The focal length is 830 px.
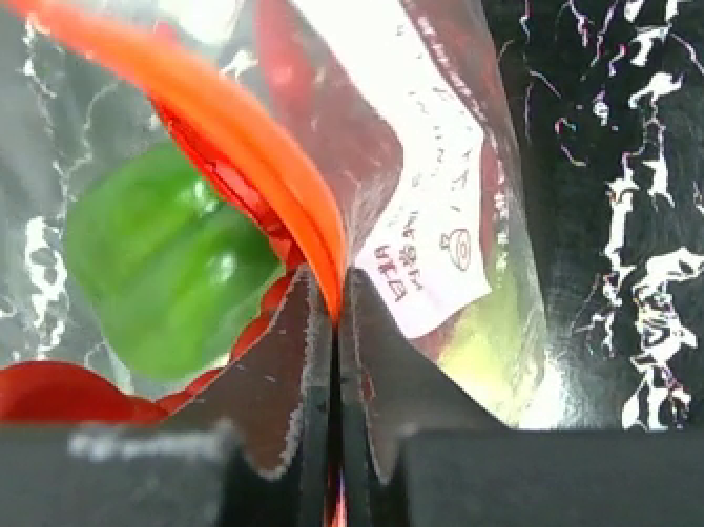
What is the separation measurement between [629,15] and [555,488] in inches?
13.70

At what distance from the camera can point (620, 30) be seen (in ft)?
1.13

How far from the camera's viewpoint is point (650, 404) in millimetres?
372

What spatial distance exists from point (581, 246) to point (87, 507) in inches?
13.84

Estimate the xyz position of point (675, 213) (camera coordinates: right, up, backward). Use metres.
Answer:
(0.139, 0.022, -0.354)

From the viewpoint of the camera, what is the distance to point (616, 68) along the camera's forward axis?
1.145 ft

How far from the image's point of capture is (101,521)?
0.109 ft

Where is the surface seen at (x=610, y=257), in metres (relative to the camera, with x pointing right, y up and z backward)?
(0.114, 0.003, -0.364)

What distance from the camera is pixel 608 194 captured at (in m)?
0.36

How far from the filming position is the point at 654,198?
1.165 ft

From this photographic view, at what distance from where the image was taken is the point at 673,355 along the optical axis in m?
0.37

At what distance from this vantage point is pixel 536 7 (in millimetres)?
352

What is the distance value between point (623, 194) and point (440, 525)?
34.6 cm

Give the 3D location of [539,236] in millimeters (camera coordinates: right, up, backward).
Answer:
(84, 13, -370)

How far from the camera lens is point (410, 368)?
98mm

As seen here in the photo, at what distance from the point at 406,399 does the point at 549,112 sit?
0.962 feet
